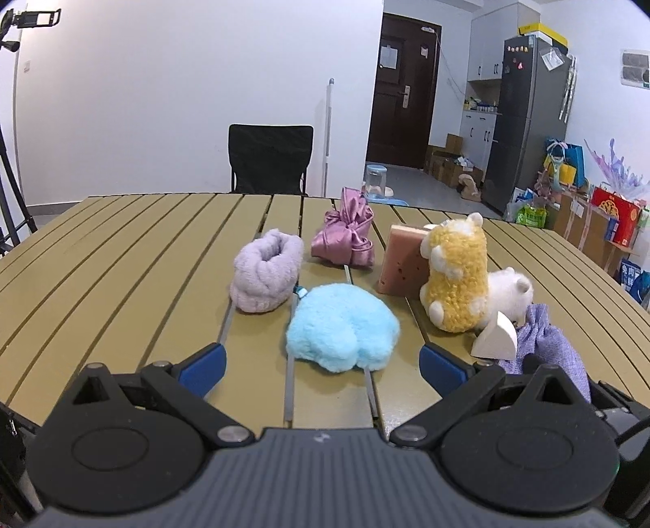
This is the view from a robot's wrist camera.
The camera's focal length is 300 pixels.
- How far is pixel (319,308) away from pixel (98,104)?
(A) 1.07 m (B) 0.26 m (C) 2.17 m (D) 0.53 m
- (C)
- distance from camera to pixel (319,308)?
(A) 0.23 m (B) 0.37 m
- (A)
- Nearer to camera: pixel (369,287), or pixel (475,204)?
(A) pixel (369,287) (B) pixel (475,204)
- (A)
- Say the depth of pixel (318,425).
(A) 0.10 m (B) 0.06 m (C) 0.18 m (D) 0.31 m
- (C)
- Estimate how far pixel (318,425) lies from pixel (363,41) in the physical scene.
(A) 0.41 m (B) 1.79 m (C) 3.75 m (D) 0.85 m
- (B)
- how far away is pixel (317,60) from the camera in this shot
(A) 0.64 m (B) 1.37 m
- (B)
